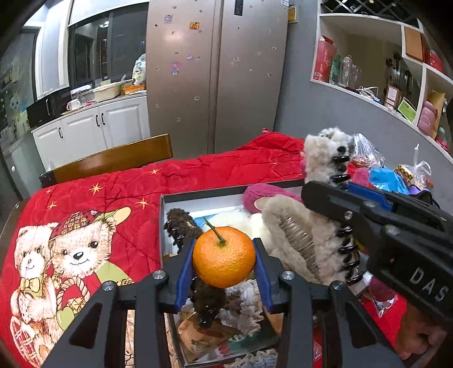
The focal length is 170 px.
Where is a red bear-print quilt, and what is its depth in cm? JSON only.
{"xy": [113, 181], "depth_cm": 30.5}
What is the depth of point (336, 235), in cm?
9.4
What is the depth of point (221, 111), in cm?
105.6
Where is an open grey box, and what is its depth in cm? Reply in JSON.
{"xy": [195, 198], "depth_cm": 24.9}
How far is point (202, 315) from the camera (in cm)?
10.9
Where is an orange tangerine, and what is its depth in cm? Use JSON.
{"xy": [223, 259], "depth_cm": 9.1}
